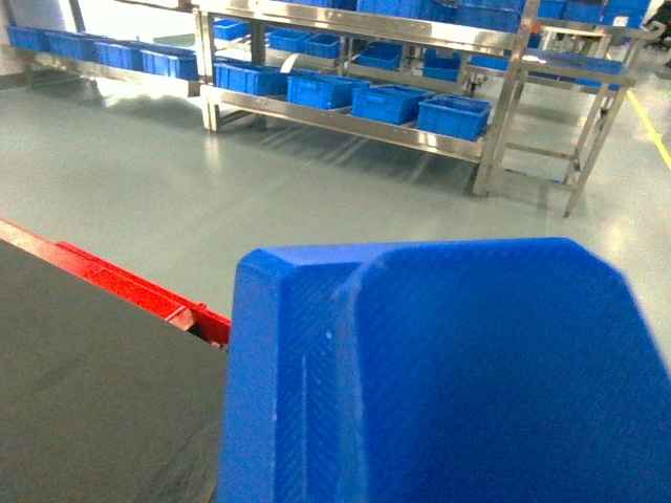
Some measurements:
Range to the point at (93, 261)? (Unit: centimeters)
52.6 cm

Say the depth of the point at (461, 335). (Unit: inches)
2.8 in

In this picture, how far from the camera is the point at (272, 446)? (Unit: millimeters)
69 mm

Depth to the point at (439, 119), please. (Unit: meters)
2.362 m

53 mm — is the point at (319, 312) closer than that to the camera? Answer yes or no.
no

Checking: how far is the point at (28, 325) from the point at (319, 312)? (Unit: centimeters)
46.4 cm

